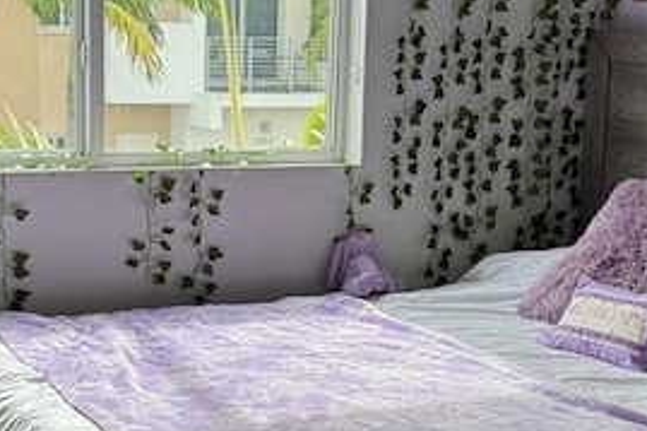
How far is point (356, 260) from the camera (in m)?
4.016
